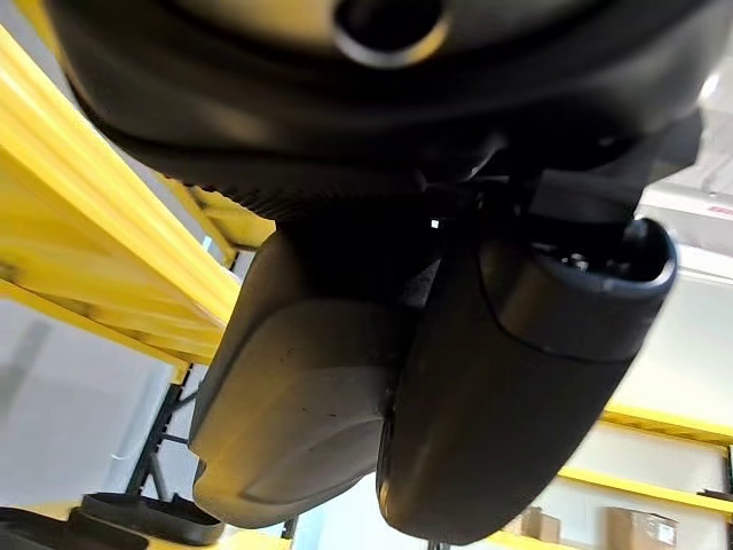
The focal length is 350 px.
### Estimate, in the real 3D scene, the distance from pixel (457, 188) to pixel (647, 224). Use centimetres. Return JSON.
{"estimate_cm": 3.3}

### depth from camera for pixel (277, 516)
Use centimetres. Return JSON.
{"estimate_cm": 16.1}

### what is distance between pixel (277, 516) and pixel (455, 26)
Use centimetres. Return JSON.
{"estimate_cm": 18.9}

